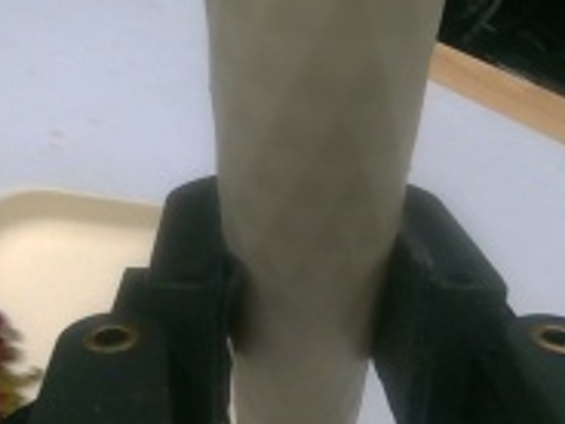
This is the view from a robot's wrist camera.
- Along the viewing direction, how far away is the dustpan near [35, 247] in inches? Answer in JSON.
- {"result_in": 11.1}
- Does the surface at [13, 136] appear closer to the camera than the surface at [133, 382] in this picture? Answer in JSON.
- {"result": false}
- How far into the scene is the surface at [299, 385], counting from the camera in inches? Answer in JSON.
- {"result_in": 3.8}
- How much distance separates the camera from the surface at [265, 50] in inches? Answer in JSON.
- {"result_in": 2.6}
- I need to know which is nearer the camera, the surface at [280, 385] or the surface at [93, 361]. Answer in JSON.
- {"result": "surface at [93, 361]"}
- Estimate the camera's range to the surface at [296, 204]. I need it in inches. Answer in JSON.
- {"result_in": 3.0}
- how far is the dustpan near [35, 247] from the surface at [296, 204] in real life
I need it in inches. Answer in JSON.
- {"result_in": 9.1}
